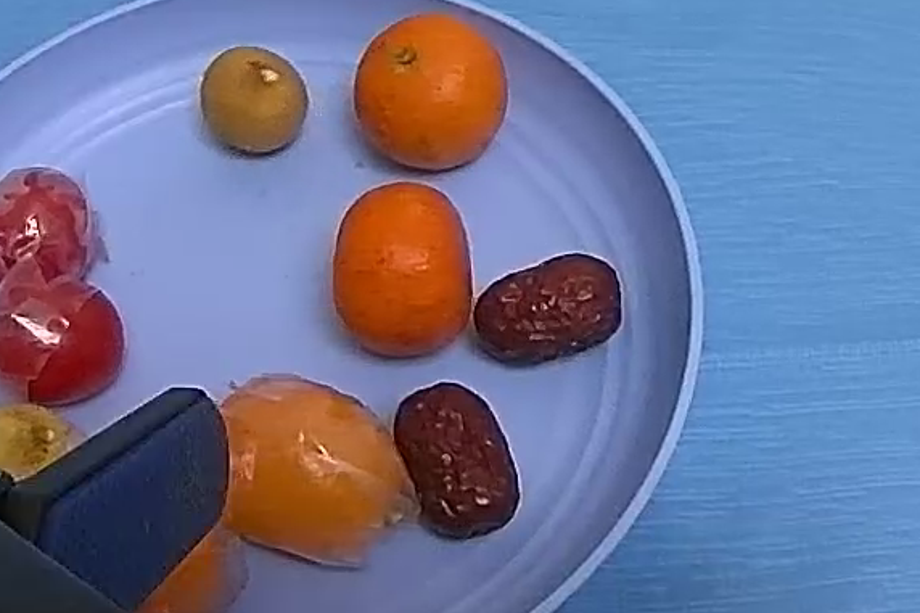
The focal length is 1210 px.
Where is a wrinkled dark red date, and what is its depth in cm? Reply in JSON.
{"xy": [454, 451], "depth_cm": 23.2}
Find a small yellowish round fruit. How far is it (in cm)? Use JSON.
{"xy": [248, 95], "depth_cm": 28.9}
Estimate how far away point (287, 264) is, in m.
0.279
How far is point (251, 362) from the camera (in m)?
0.261
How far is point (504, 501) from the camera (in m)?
0.230
